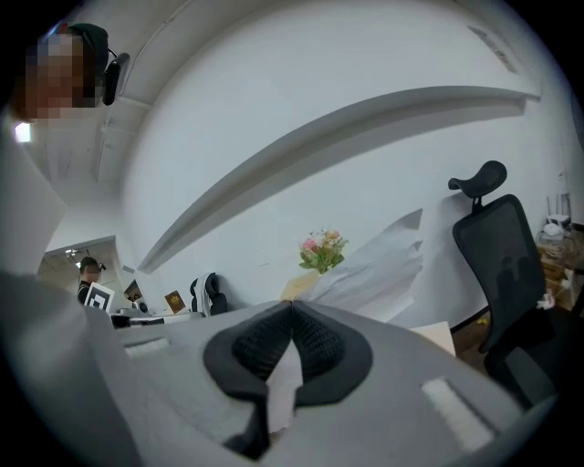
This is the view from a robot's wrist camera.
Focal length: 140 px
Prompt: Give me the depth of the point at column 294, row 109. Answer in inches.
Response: Approx. 19.0 in

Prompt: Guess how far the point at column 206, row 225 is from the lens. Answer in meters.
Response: Approx. 0.954 m

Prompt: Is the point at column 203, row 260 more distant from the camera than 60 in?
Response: No

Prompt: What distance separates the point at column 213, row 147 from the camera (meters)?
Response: Approx. 0.637 m

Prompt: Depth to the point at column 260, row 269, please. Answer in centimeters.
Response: Approx. 85.8 cm

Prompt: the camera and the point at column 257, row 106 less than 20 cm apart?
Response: No

